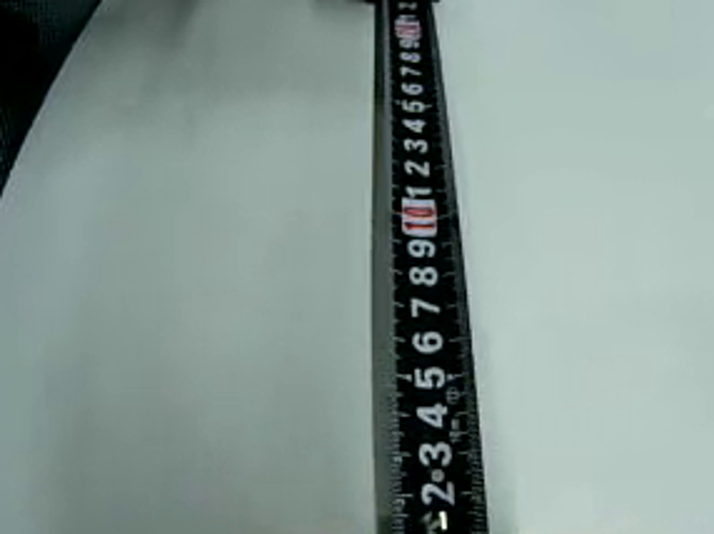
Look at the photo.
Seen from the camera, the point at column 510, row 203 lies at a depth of 7 in.
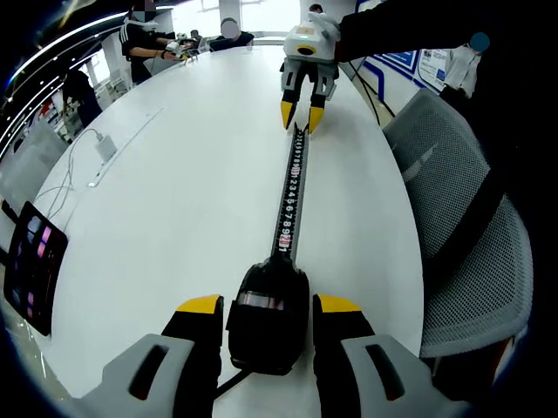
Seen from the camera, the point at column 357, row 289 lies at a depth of 7 in.
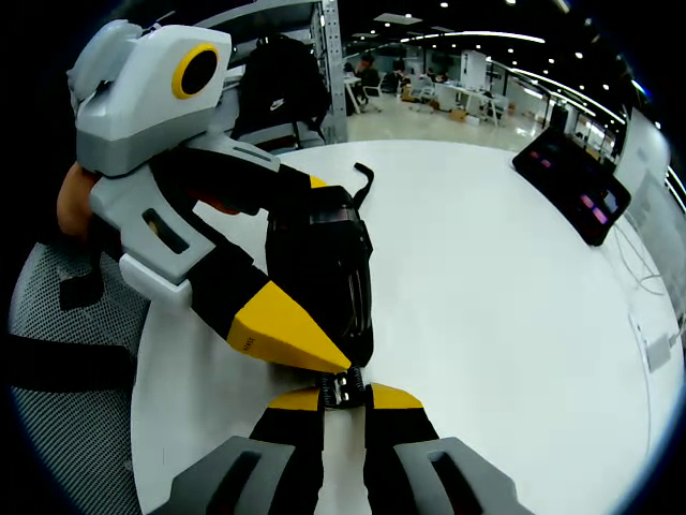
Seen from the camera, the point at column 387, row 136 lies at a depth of 82 in.
